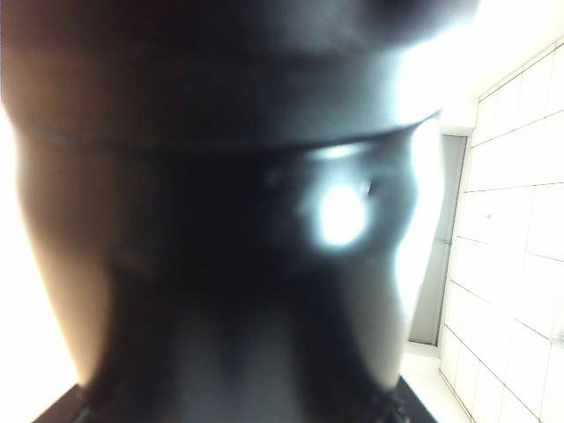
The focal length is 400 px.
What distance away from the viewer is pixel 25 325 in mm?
402

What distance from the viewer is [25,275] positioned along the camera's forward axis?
1.290 ft

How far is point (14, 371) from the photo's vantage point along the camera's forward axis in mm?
393

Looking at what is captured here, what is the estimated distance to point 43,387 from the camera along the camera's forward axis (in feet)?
1.448

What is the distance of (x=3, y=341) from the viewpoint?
1.225ft

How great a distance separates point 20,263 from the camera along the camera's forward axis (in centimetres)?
38.6

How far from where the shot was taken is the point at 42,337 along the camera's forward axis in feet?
1.414

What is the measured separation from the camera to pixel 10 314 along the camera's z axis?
1.244ft
